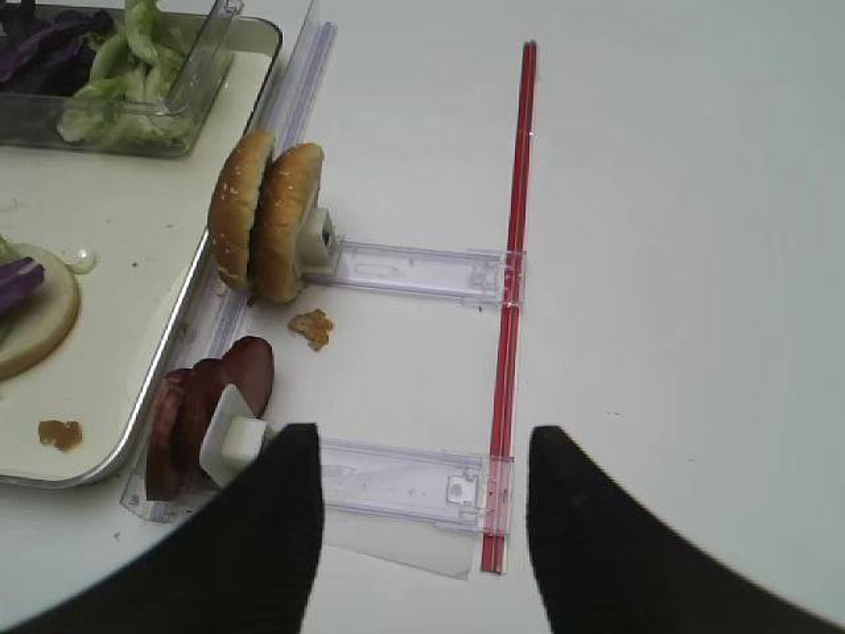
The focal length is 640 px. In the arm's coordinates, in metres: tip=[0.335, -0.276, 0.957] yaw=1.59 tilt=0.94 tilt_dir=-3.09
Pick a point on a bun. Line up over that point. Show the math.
Bun: at (235, 194)
Spot straight below the gripper: (441, 610)
Error right in the picture ≈ -0.096 m
Error up in the picture ≈ 0.172 m
Picture right, in the arm's axes = (cos(yaw), sin(yaw)) = (cos(1.59), sin(1.59)) = (-0.019, 1.000)
Picture up, in the arm's axes = (-sin(yaw), cos(yaw)) = (-1.000, -0.019)
Move = error right · picture right + error up · picture up = -0.096 · (-0.019, 1.000) + 0.172 · (-1.000, -0.019) = (-0.170, -0.099) m
Target = tip + move = (0.335, -0.276) + (-0.170, -0.099) = (0.165, -0.375) m
Length of the move = √((-0.170)² + (-0.099)²) = 0.197 m
Lined up before the move (within 0.02 m)? 0.197 ≥ 0.02, so no
